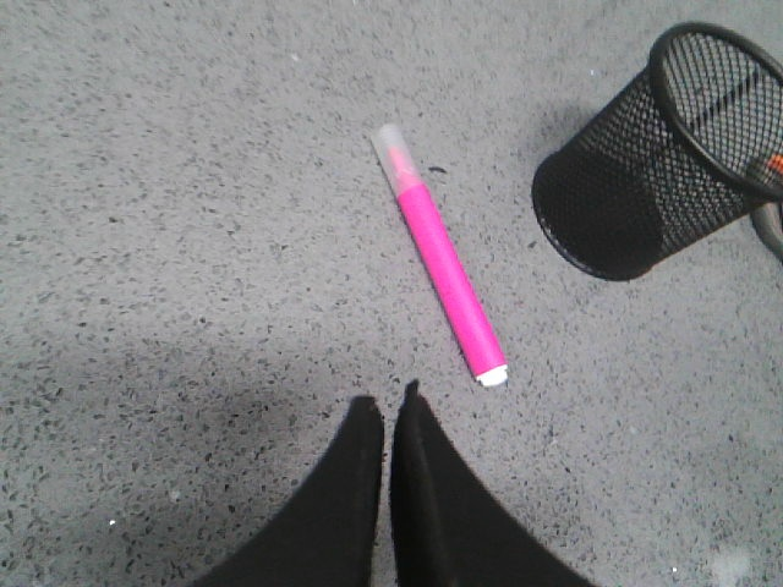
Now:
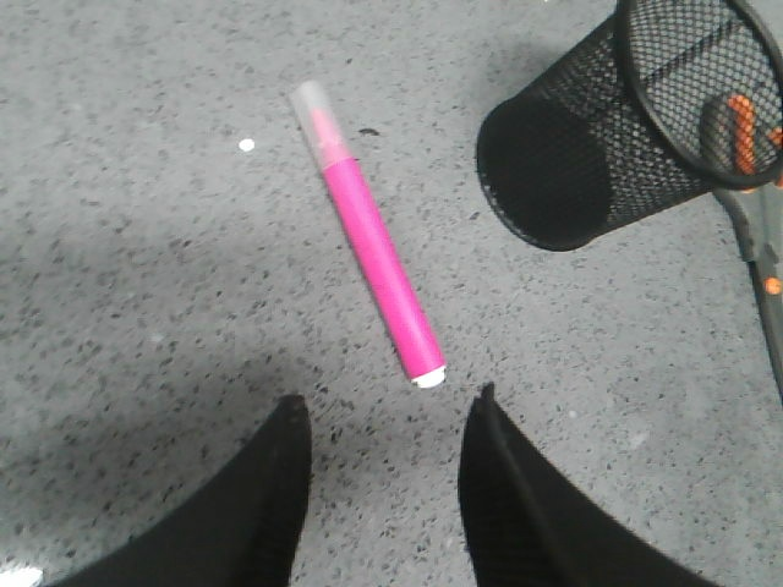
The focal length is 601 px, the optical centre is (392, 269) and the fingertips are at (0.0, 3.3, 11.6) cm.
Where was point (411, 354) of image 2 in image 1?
[475, 353]
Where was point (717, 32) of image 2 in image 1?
[745, 82]
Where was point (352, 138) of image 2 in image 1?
[422, 173]
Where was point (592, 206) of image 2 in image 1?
[643, 238]
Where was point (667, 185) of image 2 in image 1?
[712, 210]
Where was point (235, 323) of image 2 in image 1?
[321, 315]
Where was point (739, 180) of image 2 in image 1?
[777, 194]
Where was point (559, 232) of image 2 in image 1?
[613, 262]
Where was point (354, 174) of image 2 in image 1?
[425, 197]
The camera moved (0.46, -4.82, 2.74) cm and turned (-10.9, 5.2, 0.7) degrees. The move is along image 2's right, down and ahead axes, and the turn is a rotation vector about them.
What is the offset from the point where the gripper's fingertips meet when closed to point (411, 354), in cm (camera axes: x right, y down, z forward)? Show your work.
Match in image 1: (475, 353)
Lens distortion: small
With the camera's turn undone = (475, 353) rotated by (10.9, -5.2, -0.7) degrees = (420, 237)
Shift in y = 237 − 354 = -117 px
Pixels from centre = 237 − 269 = -32 px
Depth = (focal length × move down − pixels from centre × move ahead) ÷ shift = (601 × (-4.82) − (-32) × 2.74) ÷ (-117) = (-2896.82 − (-87.68)) ÷ (-117) = -2809.14 ÷ (-117) = 24.0 cm
Right of the camera = (x − centre x) × depth ÷ focal length = (411 − 392) × 24.0 ÷ 601 = 0.8 cm
Down from the camera = (y − centre y) × depth ÷ focal length = (354 − 269) × 24.0 ÷ 601 = 3.4 cm
From the fingertips = (right, down, depth) − fingertips = (0.8, 3.4, 24.0) − (0.0, 3.3, 11.6) = (0.8, 0.1, 12.4) cm
Between the fingers? no
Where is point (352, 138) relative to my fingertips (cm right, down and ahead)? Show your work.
Match in image 1: (422, 173)
Lens distortion: small
With the camera's turn undone = (422, 173) rotated by (10.9, -5.2, -0.7) degrees = (365, 50)
Shift in y = 50 − 138 = -88 px
Pixels from centre = 50 − 269 = -219 px
Depth = (focal length × move down − pixels from centre × move ahead) ÷ shift = (601 × (-4.82) − (-219) × 2.74) ÷ (-88) = (-2896.82 − (-600.06)) ÷ (-88) = -2296.76 ÷ (-88) = 26.1 cm
Right of the camera = (x − centre x) × depth ÷ focal length = (352 − 392) × 26.1 ÷ 601 = -1.7 cm
Down from the camera = (y − centre y) × depth ÷ focal length = (138 − 269) × 26.1 ÷ 601 = -5.7 cm
From the fingertips = (right, down, depth) − fingertips = (-1.7, -5.7, 26.1) − (0.0, 3.3, 11.6) = (-1.7, -9.0, 14.5) cm
Between the fingers? no
